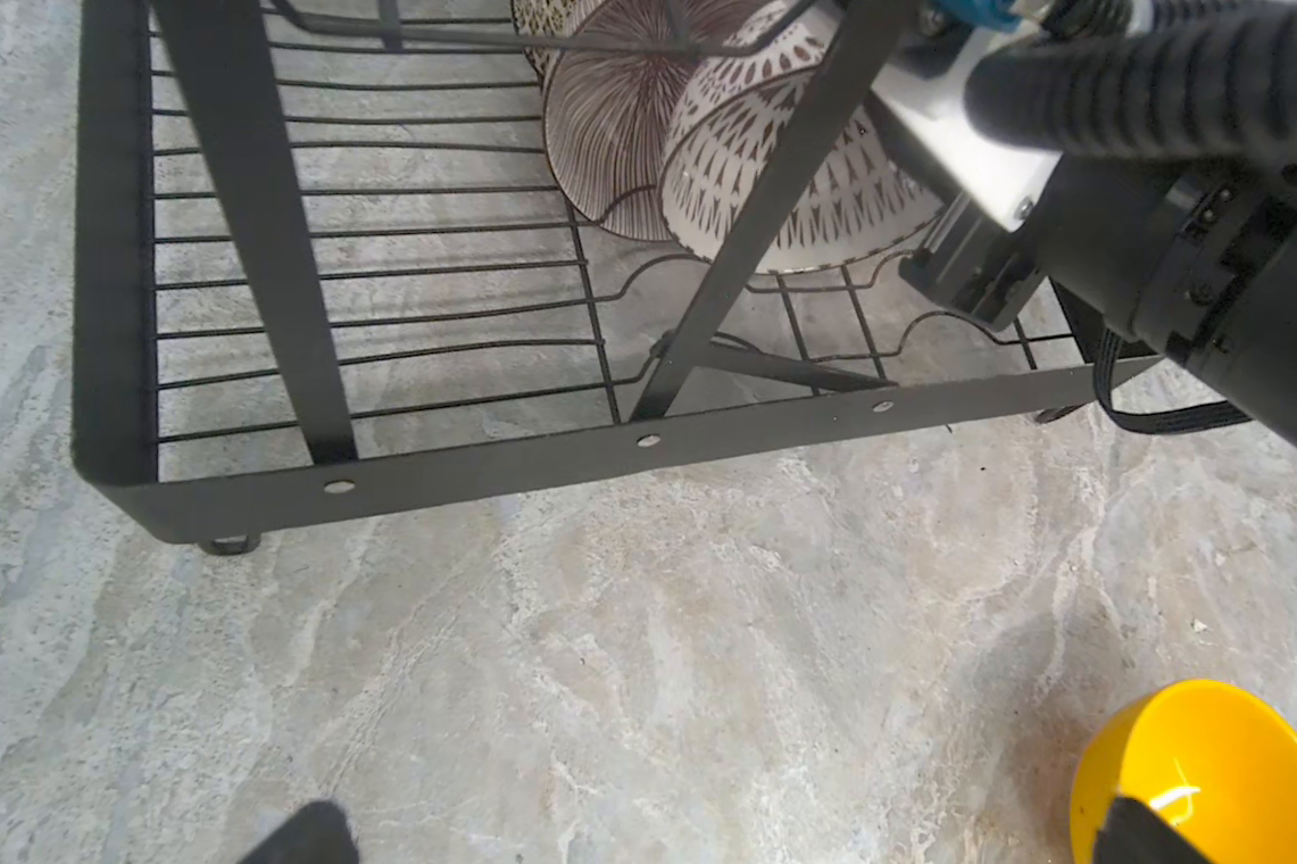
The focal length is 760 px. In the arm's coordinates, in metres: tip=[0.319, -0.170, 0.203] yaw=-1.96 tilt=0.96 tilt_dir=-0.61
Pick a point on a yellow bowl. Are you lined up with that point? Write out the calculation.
Yellow bowl: pixel (1221, 800)
Where the gripper would land if lowered vertically: (546, 823)
Error right in the picture ~ 0.272 m
Error up in the picture ~ 0.004 m
Picture right, in the arm's axes = (cos(yaw), sin(yaw)) = (cos(-1.96), sin(-1.96)) = (-0.379, -0.925)
Picture up, in the arm's axes = (-sin(yaw), cos(yaw)) = (0.925, -0.379)
Move = error right * picture right + error up * picture up = 0.272 * (-0.379, -0.925) + 0.004 * (0.925, -0.379) = (-0.099, -0.253) m
New position = tip + move = (0.319, -0.170) + (-0.099, -0.253) = (0.220, -0.423) m
Length of the move = sqrt((-0.099)**2 + (-0.253)**2) = 0.272 m
Lined up (within 0.02 m)? 0.272 >= 0.02, so no
